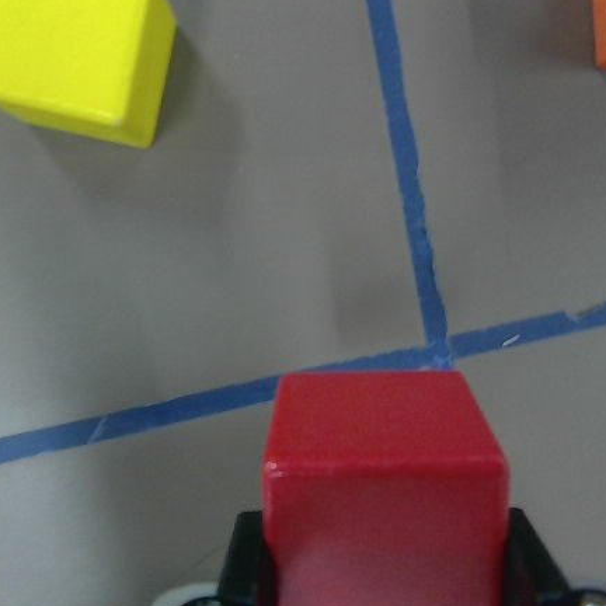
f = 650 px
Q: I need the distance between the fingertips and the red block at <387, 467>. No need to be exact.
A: Approx. 39 mm
